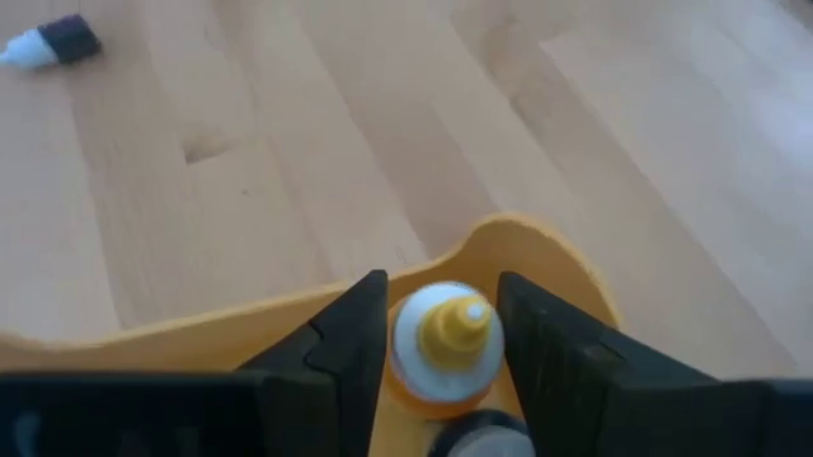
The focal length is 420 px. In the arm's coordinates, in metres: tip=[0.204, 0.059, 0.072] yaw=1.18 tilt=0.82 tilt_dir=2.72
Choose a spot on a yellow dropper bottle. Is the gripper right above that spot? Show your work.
Yellow dropper bottle: pixel (442, 342)
Where the gripper would land: (445, 297)
Gap right in the picture ≈ -0.004 m
Gap up in the picture ≈ -0.015 m
Picture right, in the arm's axes = (cos(yaw), sin(yaw)) = (cos(1.18), sin(1.18)) = (0.381, 0.925)
Picture up, in the arm's axes = (-sin(yaw), cos(yaw)) = (-0.925, 0.381)
Move = gap right × picture right + gap up × picture up = -0.004 × (0.381, 0.925) + (-0.015) × (-0.925, 0.381) = (0.012, -0.009) m
Goal = tip + move = (0.204, 0.059) + (0.012, -0.009) = (0.216, 0.050) m
Distance to move = √(0.012² + (-0.009)²) = 0.015 m
Lined up (within 0.02 m)? 0.015 < 0.02, so yes
